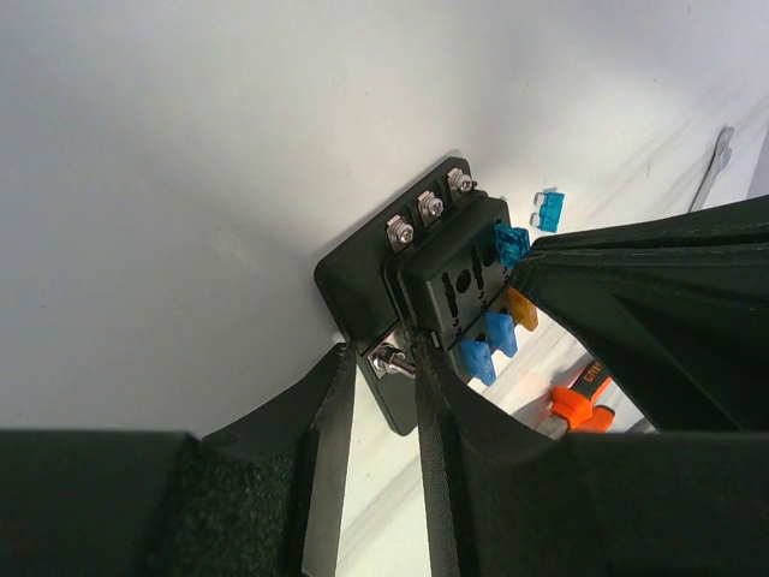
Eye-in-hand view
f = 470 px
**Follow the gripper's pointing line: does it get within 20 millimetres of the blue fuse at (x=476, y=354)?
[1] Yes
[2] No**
[2]

